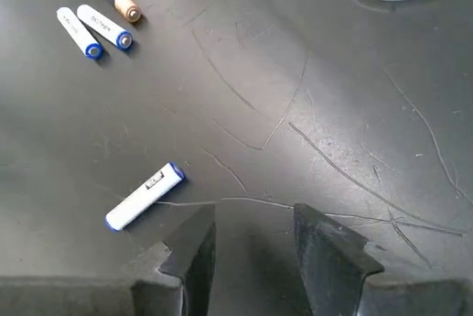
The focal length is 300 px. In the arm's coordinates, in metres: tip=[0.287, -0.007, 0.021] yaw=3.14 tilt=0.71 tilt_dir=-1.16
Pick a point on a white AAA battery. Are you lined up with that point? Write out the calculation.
White AAA battery: pixel (89, 46)
Where the gripper would land if lowered vertically: (264, 223)
Offset right in the picture: about -0.097 m
Offset up in the picture: about 0.104 m
Picture right, in the arm's axes = (cos(yaw), sin(yaw)) = (cos(3.14), sin(3.14)) = (-1.000, 0.002)
Picture up, in the arm's axes = (-sin(yaw), cos(yaw)) = (-0.002, -1.000)
Move = offset right * picture right + offset up * picture up = -0.097 * (-1.000, 0.002) + 0.104 * (-0.002, -1.000) = (0.097, -0.104) m
Target = tip + move = (0.287, -0.007) + (0.097, -0.104) = (0.384, -0.111) m
Length of the move = sqrt(0.097^2 + (-0.104)^2) = 0.142 m
Lined up (within 0.02 m)? 0.142 >= 0.02, so no
